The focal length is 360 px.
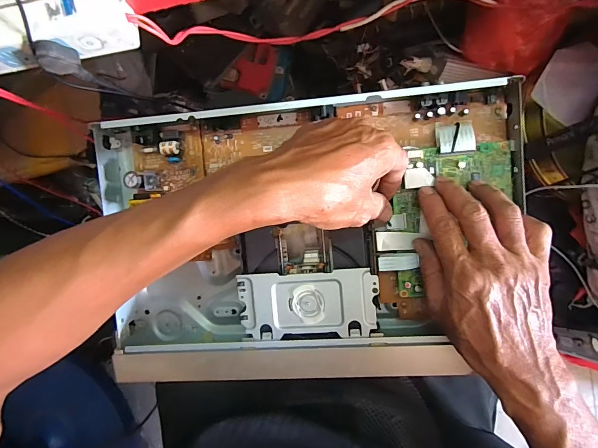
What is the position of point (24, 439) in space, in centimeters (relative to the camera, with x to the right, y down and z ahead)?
(-43.0, 33.8, 57.9)

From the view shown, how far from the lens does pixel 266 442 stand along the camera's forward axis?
12.88 inches

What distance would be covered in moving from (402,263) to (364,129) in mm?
139

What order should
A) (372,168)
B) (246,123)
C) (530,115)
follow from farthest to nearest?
(530,115)
(246,123)
(372,168)

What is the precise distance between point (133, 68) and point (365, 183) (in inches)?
27.70

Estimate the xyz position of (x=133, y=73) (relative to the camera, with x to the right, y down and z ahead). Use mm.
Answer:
(-347, -316, 769)

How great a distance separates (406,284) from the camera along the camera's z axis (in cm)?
35.3

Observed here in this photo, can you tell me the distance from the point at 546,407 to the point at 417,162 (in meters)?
0.224

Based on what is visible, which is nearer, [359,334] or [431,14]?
[359,334]

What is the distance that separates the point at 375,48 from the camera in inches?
24.09

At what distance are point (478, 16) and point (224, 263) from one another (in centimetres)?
49.6

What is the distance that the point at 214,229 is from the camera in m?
0.235

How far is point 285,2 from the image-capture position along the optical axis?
58.2cm

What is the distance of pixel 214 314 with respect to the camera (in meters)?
0.404

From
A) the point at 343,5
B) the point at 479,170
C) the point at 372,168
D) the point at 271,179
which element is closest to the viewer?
the point at 271,179

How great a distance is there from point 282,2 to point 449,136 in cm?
40.6

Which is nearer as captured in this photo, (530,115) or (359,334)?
(359,334)

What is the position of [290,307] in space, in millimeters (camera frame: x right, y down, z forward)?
(-8, 83, 357)

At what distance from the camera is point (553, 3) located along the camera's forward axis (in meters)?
0.465

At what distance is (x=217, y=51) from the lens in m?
0.659

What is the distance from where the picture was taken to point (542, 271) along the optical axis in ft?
0.945

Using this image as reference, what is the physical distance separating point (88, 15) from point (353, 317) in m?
0.358

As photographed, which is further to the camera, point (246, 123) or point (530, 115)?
point (530, 115)
